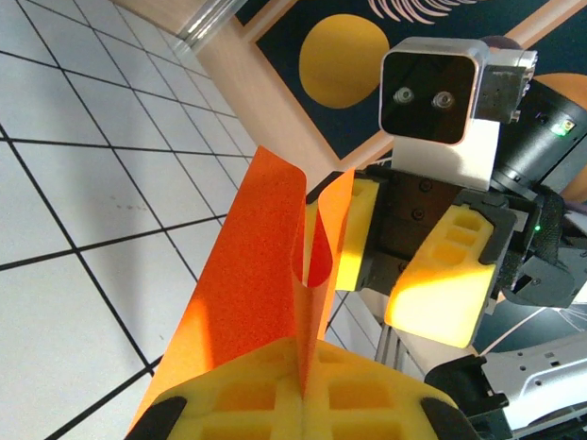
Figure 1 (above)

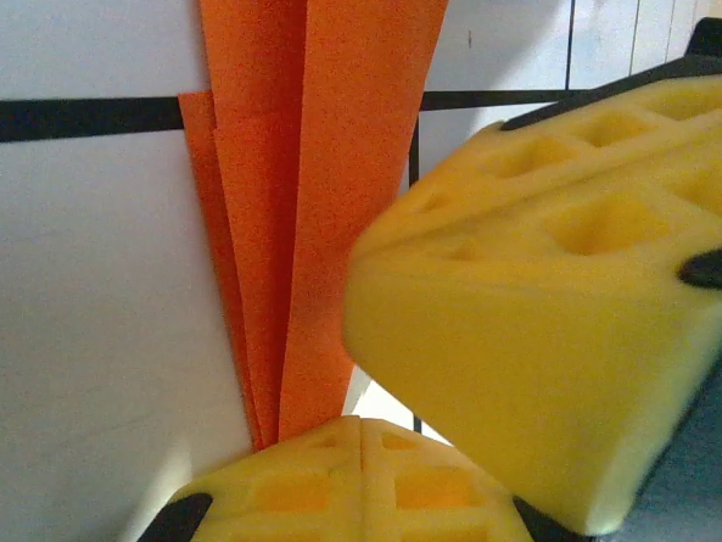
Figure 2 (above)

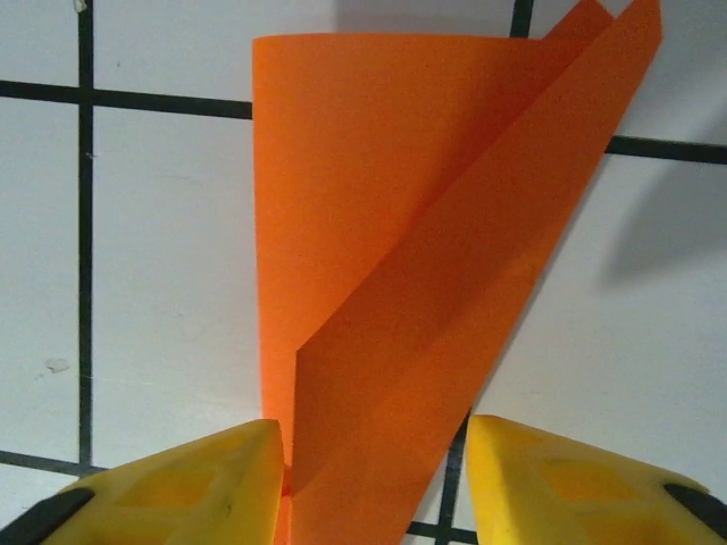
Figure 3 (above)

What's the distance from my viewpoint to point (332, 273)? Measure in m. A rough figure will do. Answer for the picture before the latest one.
0.08

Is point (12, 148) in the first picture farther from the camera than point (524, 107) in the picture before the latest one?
Yes

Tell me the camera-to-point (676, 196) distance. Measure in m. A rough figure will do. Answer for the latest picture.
0.10

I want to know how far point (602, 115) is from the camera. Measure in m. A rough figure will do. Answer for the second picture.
0.07

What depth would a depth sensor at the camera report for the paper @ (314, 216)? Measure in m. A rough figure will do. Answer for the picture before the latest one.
0.07

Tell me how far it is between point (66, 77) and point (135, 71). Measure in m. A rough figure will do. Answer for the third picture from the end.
0.14

